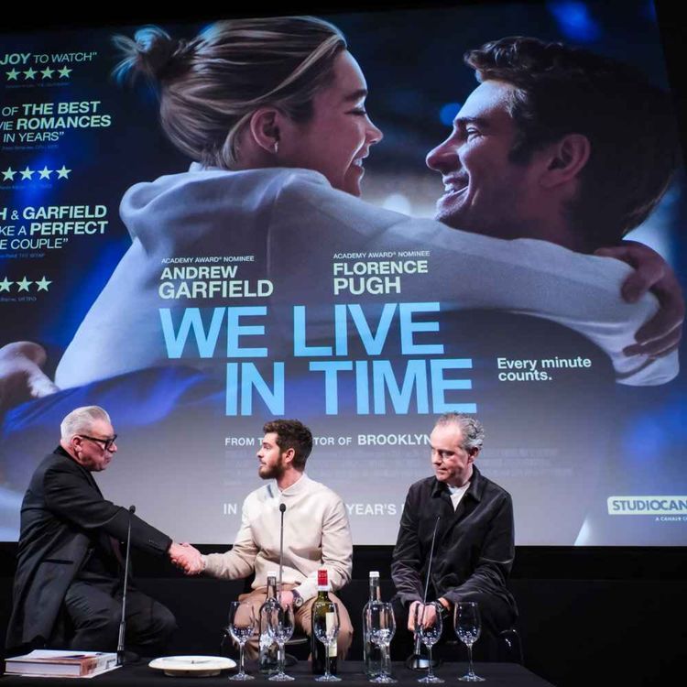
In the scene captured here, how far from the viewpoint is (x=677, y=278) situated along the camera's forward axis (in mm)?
3527

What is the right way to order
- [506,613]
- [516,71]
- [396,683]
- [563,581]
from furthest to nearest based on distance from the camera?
[516,71] → [563,581] → [506,613] → [396,683]

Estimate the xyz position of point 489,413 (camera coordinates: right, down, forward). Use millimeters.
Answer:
(705, 338, 3488)

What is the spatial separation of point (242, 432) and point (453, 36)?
8.20 ft

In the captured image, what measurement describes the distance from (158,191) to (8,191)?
34.1 inches

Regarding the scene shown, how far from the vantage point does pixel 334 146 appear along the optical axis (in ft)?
12.9

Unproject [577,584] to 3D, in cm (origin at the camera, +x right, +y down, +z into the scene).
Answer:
(107, 110, 331)

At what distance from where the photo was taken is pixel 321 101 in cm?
400

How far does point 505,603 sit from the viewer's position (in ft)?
8.03

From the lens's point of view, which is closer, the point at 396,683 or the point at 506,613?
the point at 396,683

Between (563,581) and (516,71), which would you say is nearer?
(563,581)

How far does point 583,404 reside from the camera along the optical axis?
3453 millimetres

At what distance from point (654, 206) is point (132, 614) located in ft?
10.0

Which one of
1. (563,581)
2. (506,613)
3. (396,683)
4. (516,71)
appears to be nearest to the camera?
(396,683)

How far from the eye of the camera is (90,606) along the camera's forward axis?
253cm

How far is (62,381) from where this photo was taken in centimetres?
365

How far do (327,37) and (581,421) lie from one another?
2.55 metres

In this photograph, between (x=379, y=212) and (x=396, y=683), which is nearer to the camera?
(x=396, y=683)

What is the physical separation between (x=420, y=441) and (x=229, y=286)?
1.26 meters

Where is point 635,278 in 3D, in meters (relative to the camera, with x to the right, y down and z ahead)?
(1.43, -0.32, 3.55)

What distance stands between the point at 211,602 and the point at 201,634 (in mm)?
148

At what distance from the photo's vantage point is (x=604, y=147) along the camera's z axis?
3.77 m

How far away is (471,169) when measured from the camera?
12.5 ft
